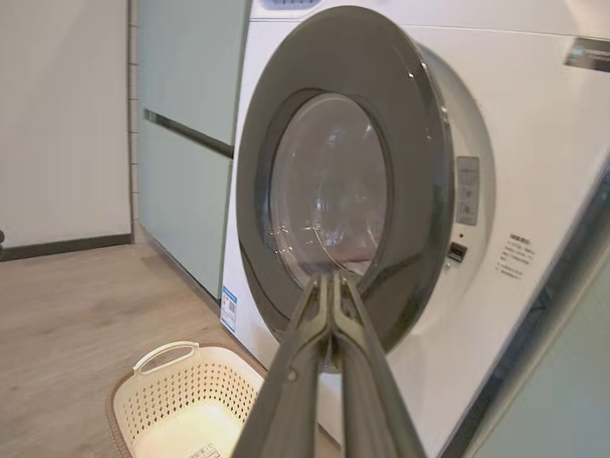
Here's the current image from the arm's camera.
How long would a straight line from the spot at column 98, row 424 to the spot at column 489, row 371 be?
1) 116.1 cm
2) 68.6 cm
2
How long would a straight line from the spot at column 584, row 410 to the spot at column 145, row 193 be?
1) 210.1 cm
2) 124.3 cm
2
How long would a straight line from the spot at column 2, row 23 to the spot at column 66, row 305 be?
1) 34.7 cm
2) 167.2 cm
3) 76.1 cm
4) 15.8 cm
3
